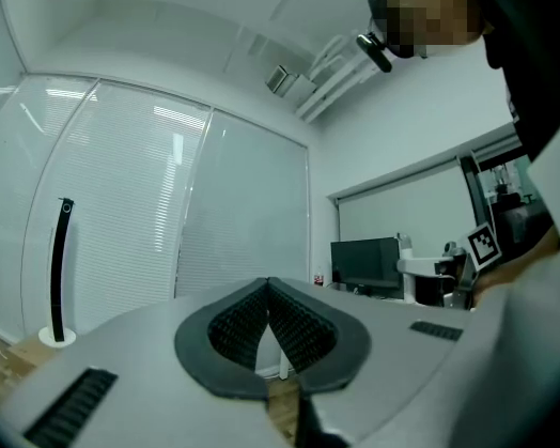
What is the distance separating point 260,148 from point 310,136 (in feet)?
2.635

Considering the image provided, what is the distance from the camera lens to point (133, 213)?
781 millimetres

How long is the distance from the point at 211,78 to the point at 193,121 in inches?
24.37

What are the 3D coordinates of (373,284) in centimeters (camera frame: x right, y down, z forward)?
(68.8, 45.9, 109.1)

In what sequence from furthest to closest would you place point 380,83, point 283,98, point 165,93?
point 283,98 → point 380,83 → point 165,93

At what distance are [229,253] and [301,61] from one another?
2480 millimetres

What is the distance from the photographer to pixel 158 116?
88.1cm

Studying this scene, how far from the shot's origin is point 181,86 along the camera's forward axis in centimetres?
97.1

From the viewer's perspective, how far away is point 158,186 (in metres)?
0.887

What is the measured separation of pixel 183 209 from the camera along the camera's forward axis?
976 mm

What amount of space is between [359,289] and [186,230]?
1.401 m

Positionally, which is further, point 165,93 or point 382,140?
point 382,140

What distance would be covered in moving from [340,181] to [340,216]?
393 millimetres

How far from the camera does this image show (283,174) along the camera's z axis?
1500mm

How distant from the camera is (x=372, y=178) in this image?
132.7cm

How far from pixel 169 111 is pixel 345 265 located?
1.931 meters

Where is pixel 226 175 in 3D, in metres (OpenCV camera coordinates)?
(-0.421, -0.373, 1.175)

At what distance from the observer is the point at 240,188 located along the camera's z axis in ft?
4.054

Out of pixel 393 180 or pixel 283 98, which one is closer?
pixel 393 180

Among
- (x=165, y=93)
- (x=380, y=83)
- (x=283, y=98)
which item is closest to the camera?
(x=165, y=93)

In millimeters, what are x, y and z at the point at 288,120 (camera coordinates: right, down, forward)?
(108, -1196, 1637)

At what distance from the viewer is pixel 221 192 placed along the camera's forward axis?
114.3 centimetres

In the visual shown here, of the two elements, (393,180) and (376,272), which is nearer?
(376,272)
